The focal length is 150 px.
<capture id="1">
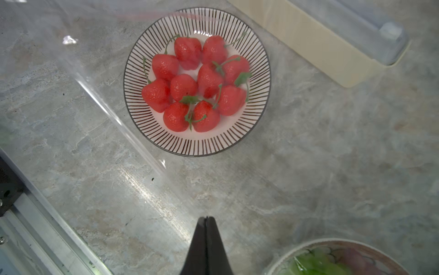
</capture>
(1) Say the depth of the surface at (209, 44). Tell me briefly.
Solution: About 8.6 inches.
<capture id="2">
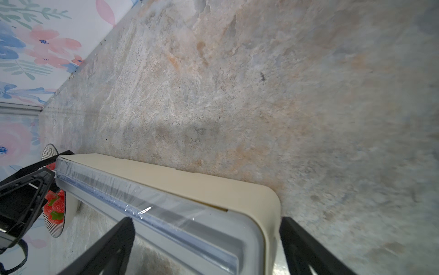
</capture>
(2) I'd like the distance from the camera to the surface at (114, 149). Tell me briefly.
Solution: That's 11.1 inches.
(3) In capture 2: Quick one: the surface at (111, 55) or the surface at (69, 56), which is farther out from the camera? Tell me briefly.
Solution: The surface at (69, 56), it's more distant.
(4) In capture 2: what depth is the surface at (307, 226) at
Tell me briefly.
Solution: Somewhere near 4.9 inches.
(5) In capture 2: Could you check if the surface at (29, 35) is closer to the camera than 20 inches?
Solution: Yep.
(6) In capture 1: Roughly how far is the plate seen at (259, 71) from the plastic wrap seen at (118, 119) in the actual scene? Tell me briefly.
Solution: I get 9.0 inches.
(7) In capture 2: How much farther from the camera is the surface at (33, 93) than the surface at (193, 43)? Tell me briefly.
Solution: 12.6 inches farther.
